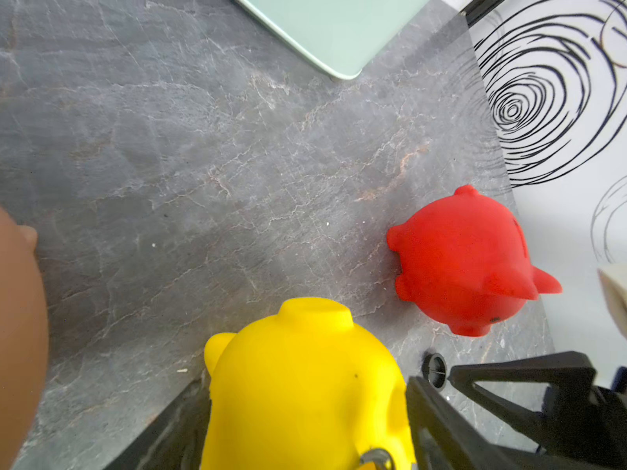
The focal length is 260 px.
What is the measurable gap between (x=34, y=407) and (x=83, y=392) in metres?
0.051

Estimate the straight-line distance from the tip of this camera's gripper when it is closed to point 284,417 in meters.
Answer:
0.012

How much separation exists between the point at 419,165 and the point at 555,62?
1.327 ft

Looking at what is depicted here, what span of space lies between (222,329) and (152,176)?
10.1 cm

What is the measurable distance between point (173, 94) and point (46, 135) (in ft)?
0.244

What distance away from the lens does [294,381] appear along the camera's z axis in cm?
9.7

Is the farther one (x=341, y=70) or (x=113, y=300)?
(x=341, y=70)

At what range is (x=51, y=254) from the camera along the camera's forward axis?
0.129 metres

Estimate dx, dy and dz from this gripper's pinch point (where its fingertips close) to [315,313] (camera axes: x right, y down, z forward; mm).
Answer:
(3, -18, 24)

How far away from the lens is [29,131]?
133 mm

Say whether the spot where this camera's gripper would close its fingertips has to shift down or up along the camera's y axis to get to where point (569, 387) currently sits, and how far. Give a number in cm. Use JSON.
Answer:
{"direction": "down", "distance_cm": 3.7}

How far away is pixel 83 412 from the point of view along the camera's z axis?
125mm

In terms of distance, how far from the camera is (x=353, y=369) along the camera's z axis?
0.103 meters

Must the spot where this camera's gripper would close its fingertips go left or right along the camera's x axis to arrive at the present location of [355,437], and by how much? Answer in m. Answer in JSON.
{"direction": "right", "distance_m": 0.017}

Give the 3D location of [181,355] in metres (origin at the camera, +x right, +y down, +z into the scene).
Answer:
(-0.079, 0.067, 0.154)

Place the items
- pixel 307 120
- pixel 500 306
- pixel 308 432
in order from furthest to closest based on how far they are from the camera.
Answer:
pixel 307 120 > pixel 500 306 > pixel 308 432

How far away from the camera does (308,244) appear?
222mm

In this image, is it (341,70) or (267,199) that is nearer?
(267,199)

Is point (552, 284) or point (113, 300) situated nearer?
point (113, 300)

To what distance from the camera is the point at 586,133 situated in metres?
0.480

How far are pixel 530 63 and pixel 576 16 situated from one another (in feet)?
0.252

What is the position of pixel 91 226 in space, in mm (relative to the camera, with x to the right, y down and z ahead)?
(-121, -4, 140)

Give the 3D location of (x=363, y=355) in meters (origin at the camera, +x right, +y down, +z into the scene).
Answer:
(0.021, 0.047, 0.110)

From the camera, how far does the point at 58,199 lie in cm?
13.4

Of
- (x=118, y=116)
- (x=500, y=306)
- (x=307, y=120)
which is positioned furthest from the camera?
(x=307, y=120)

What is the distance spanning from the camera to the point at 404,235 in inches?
10.21

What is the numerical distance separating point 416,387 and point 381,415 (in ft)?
0.073
